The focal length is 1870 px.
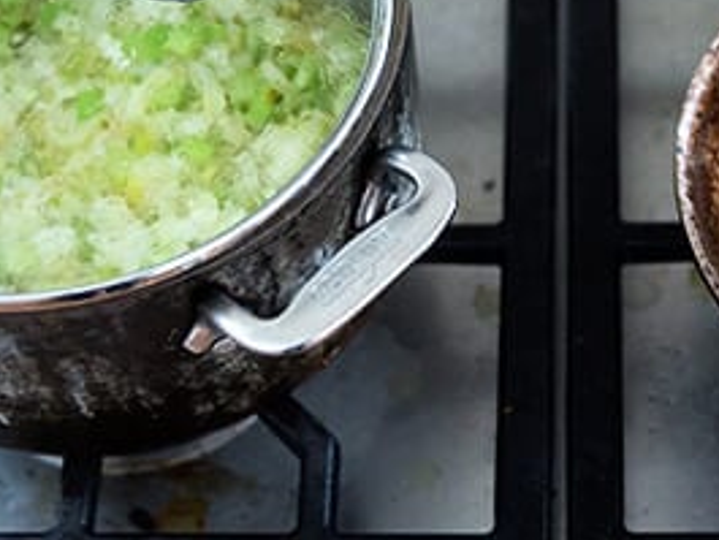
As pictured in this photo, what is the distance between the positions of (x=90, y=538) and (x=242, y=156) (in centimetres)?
18

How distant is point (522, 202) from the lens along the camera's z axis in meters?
0.85

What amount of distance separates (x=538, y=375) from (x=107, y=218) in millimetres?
204

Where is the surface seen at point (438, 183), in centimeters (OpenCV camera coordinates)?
(3, -3, 69)

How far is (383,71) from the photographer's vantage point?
0.70 meters

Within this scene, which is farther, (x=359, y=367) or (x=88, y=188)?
(x=359, y=367)

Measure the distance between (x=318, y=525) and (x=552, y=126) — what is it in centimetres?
22

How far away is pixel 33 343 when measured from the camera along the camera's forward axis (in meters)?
0.70

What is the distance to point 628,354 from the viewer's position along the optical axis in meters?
0.88

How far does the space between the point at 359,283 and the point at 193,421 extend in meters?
0.15

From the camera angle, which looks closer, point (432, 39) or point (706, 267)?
point (706, 267)

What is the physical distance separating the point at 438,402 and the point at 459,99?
0.17 m

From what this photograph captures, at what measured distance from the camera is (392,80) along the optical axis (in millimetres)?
703

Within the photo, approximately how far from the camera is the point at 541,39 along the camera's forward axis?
888 mm

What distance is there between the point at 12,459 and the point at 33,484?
0.02m

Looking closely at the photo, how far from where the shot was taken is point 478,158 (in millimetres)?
933

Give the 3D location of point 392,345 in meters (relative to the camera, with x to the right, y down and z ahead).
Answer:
(0.02, 0.04, 0.89)

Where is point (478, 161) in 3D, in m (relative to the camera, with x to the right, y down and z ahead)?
(0.06, -0.05, 0.93)

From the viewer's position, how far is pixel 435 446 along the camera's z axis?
2.84ft

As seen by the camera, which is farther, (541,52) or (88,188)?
(541,52)

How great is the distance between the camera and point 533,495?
31.0 inches
